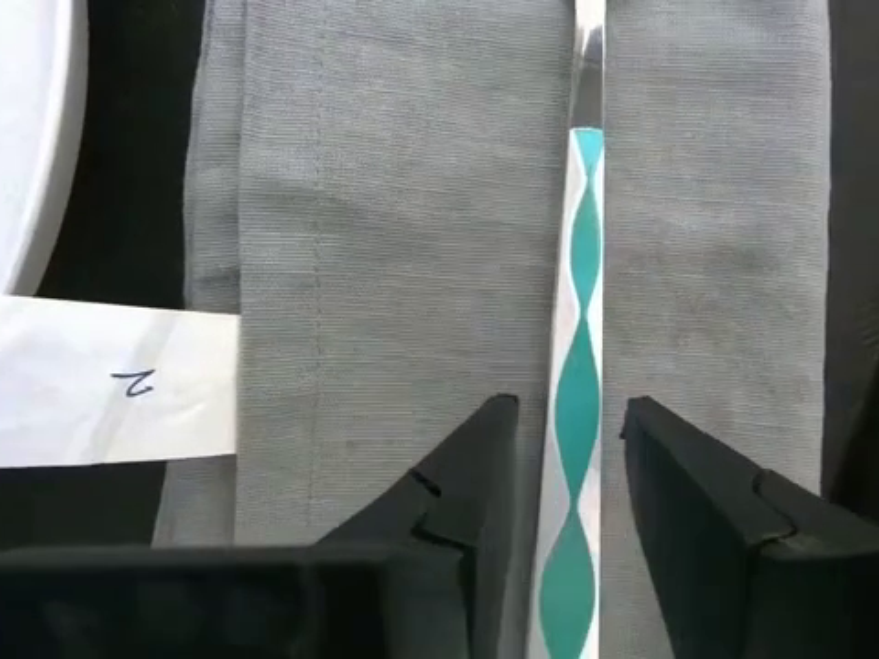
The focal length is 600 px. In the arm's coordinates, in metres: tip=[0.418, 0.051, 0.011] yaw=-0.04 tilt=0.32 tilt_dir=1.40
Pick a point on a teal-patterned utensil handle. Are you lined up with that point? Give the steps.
Teal-patterned utensil handle: at (572, 396)
Where the gripper would land: (580, 423)
Offset right in the picture ≈ -0.002 m
Offset up in the picture ≈ 0.006 m
Picture right, in the arm's axes = (cos(yaw), sin(yaw)) = (cos(-0.04), sin(-0.04)) = (0.999, -0.040)
Picture up, in the arm's axes = (-sin(yaw), cos(yaw)) = (0.040, 0.999)
Move = offset right × picture right + offset up × picture up = -0.002 × (0.999, -0.040) + 0.006 × (0.040, 0.999) = (-0.002, 0.006) m
New position = tip + move = (0.418, 0.051) + (-0.002, 0.006) = (0.416, 0.057) m
Distance to move = √((-0.002)² + 0.006²) = 0.006 m
Lined up (within 0.02 m)? 0.006 < 0.02, so yes
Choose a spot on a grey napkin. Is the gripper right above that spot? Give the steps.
Grey napkin: at (392, 238)
Where the gripper would land: (580, 423)
Offset right in the picture ≈ -0.035 m
Offset up in the picture ≈ 0.035 m
Picture right, in the arm's axes = (cos(yaw), sin(yaw)) = (cos(-0.04), sin(-0.04)) = (0.999, -0.040)
Picture up, in the arm's axes = (-sin(yaw), cos(yaw)) = (0.040, 0.999)
Move = offset right × picture right + offset up × picture up = -0.035 × (0.999, -0.040) + 0.035 × (0.040, 0.999) = (-0.034, 0.036) m
New position = tip + move = (0.418, 0.051) + (-0.034, 0.036) = (0.384, 0.087) m
Distance to move = √((-0.034)² + 0.036²) = 0.050 m
Lined up (within 0.02 m)? 0.050 ≥ 0.02, so no
